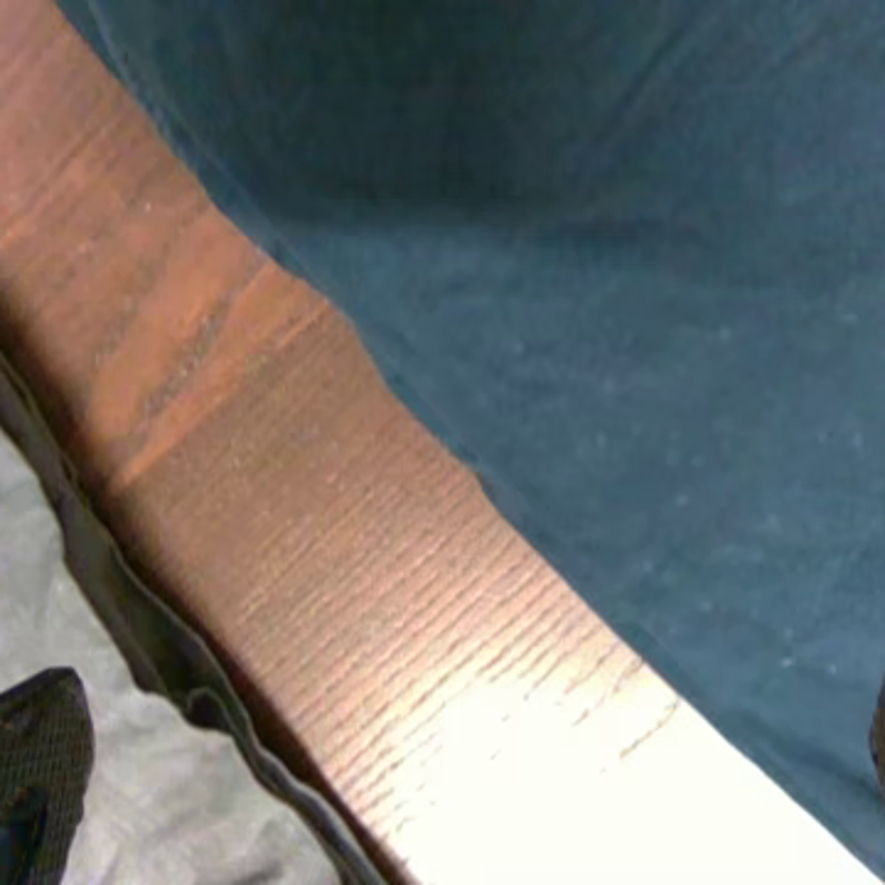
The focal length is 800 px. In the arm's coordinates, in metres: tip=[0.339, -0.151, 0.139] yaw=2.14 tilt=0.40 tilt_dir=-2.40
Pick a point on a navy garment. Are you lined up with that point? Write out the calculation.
Navy garment: at (790, 269)
Going straight down, the gripper lands at: (510, 534)
Gap right in the picture ≈ 0.077 m
Gap up in the picture ≈ 0.078 m
Picture right, in the arm's axes = (cos(yaw), sin(yaw)) = (cos(2.14), sin(2.14)) = (-0.539, 0.842)
Picture up, in the arm's axes = (-sin(yaw), cos(yaw)) = (-0.842, -0.539)
Move = gap right × picture right + gap up × picture up = 0.077 × (-0.539, 0.842) + 0.078 × (-0.842, -0.539) = (-0.107, 0.023) m
Goal = tip + move = (0.339, -0.151) + (-0.107, 0.023) = (0.232, -0.128) m
Length of the move = √((-0.107)² + 0.023²) = 0.109 m
Lined up (within 0.02 m)? 0.109 ≥ 0.02, so no
